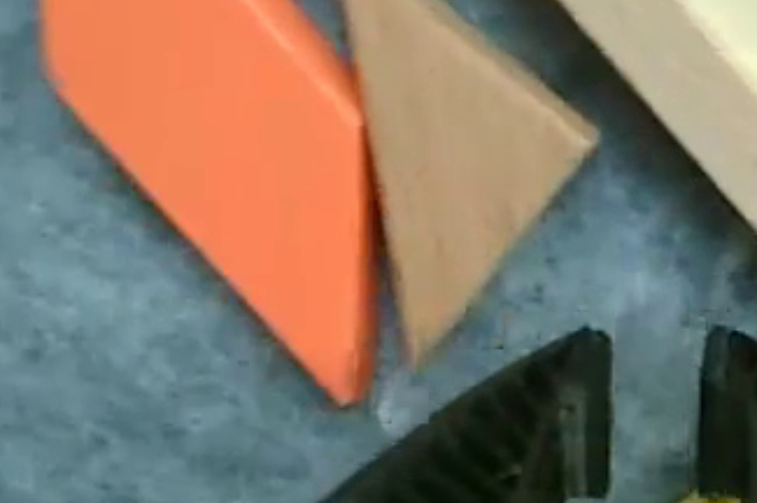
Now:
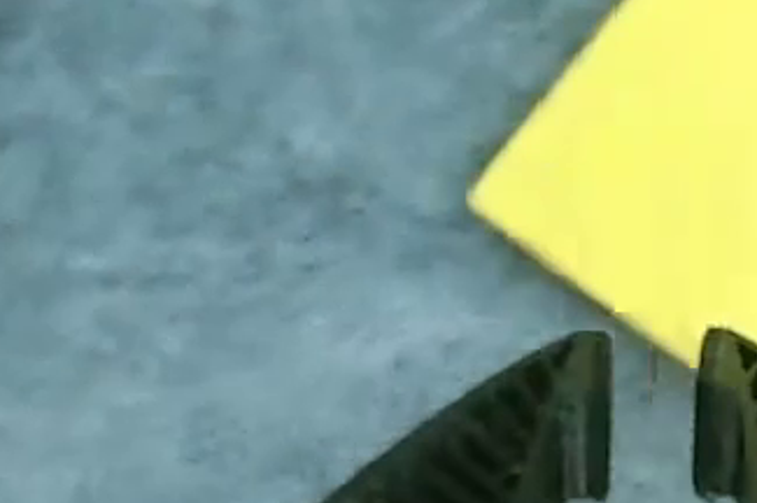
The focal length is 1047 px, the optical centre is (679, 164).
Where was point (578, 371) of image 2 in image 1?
on the gripper
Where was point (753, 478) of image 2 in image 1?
on the gripper
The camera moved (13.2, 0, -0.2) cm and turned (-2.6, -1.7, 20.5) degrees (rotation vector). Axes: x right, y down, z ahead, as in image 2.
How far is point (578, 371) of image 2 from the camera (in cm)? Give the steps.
Match in image 1: it moves with the camera, so can't triangulate
Estimated depth ≈ 11.0 cm
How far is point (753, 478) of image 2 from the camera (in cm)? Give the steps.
Match in image 1: it moves with the camera, so can't triangulate
Estimated depth ≈ 9.8 cm
